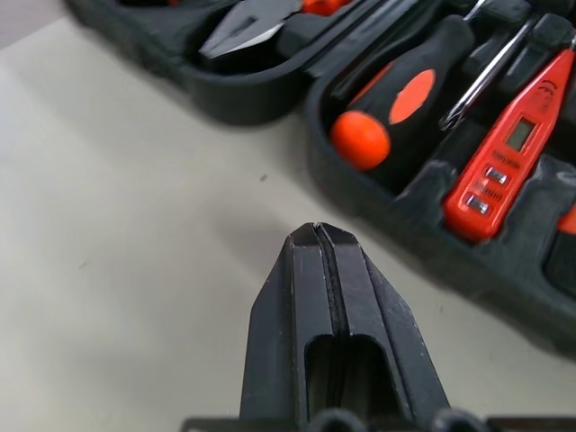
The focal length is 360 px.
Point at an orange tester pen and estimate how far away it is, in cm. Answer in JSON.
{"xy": [508, 162], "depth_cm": 11.7}
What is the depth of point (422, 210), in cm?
10.6
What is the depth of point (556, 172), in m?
0.120
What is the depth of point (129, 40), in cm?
14.1
